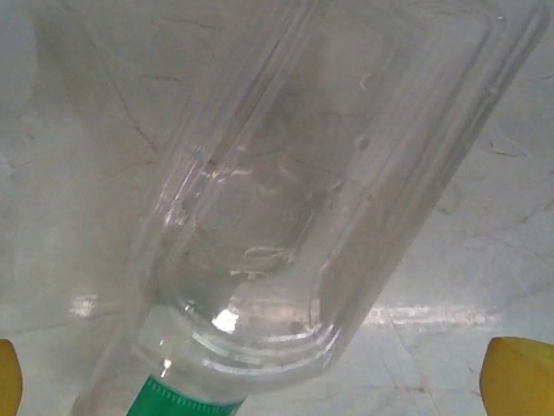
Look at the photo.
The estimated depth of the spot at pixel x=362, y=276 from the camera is 6.5 inches.
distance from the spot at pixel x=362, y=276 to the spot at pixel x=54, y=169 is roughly 4.1 inches
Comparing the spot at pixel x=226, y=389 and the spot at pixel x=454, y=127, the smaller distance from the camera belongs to the spot at pixel x=226, y=389.
